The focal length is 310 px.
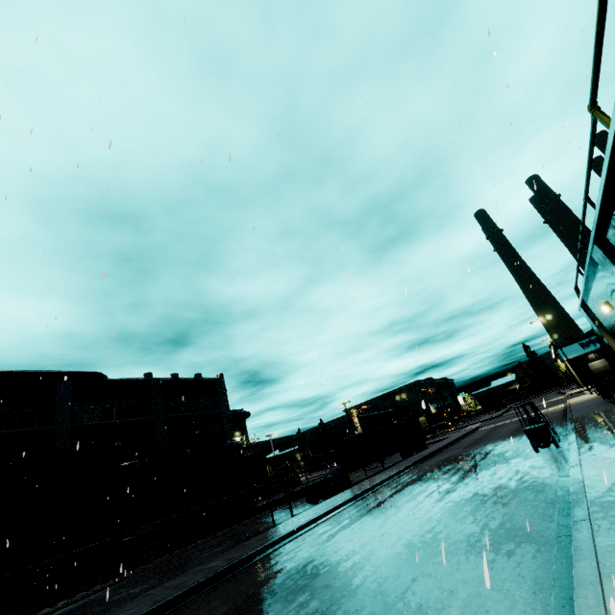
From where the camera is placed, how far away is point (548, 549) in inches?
239

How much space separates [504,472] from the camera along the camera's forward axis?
13484 mm

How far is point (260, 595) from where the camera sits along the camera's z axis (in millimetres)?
8555

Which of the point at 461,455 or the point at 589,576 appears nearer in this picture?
the point at 589,576

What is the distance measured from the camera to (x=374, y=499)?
17.1m

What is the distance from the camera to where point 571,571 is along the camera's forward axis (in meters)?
5.02

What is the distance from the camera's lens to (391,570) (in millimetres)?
7434

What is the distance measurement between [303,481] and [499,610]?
54797mm

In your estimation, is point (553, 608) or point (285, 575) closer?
point (553, 608)

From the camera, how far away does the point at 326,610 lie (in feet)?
21.4

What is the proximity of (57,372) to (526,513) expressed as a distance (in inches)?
1364

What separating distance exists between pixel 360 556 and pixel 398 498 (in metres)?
7.36

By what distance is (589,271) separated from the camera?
8477 mm

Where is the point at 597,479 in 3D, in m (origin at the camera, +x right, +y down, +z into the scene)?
(7.63, 4.54, 8.09)

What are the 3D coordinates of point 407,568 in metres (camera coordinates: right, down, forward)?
(2.37, 6.15, 7.25)

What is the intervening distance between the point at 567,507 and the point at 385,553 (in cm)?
474

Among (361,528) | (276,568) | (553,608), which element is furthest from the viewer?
(361,528)

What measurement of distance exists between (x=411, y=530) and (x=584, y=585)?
6514mm

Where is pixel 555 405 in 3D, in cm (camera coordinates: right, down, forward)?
(3246, 1287, 4019)

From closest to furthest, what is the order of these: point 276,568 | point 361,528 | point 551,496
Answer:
point 551,496 < point 276,568 < point 361,528

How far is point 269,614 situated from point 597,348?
239 ft

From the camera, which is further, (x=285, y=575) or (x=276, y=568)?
(x=276, y=568)

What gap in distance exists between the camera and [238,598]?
8.89m
